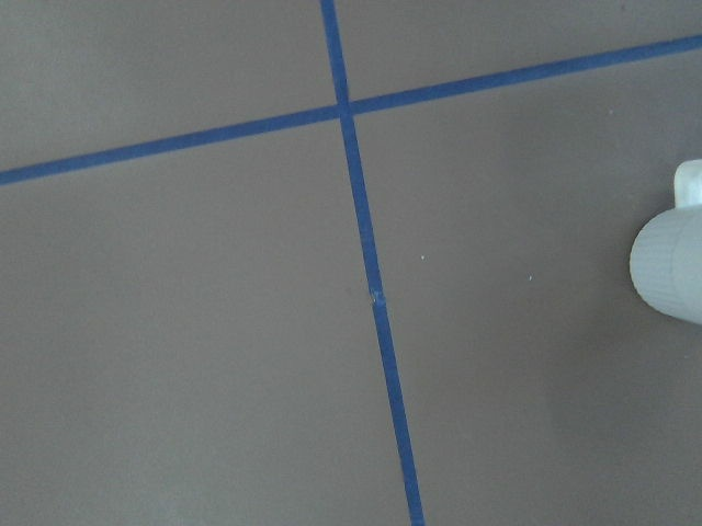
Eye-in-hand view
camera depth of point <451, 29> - 36 cm
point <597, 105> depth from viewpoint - 36 cm
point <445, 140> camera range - 37 cm
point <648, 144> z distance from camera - 36 cm
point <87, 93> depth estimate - 37 cm
